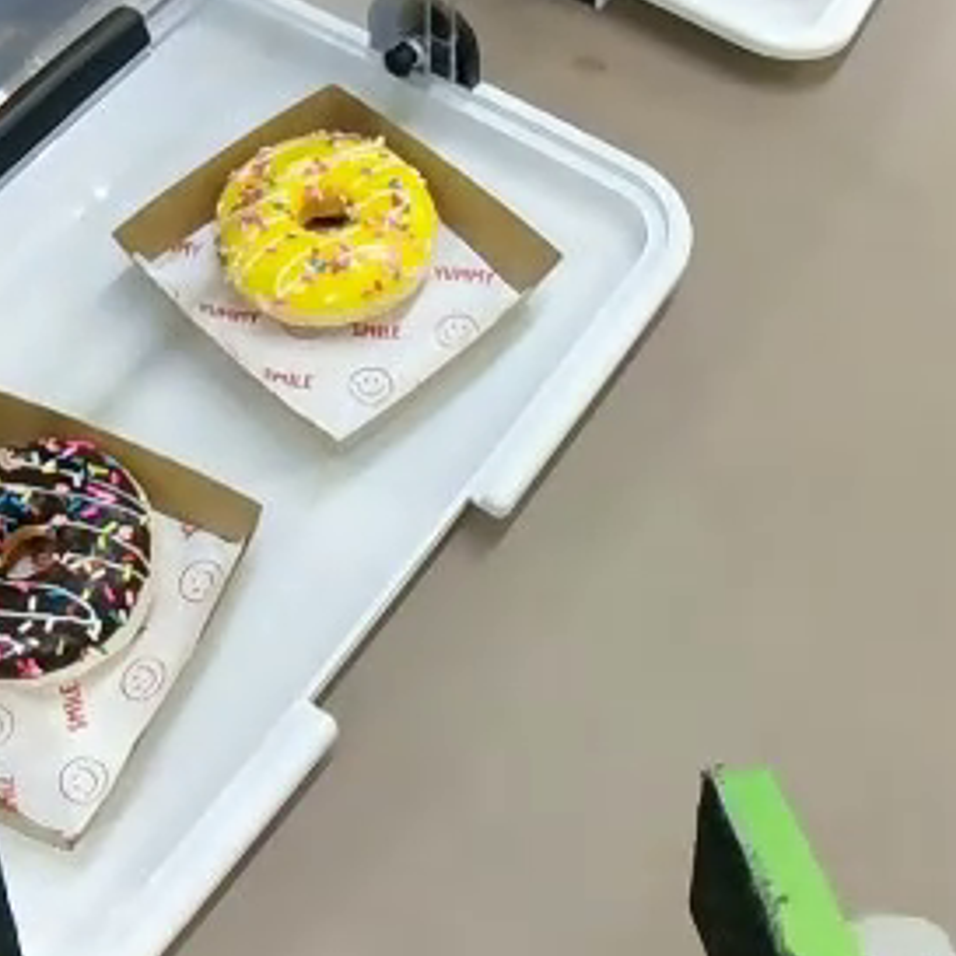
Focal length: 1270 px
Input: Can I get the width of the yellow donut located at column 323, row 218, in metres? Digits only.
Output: 0.089
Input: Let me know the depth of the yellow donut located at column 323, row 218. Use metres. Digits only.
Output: 0.544
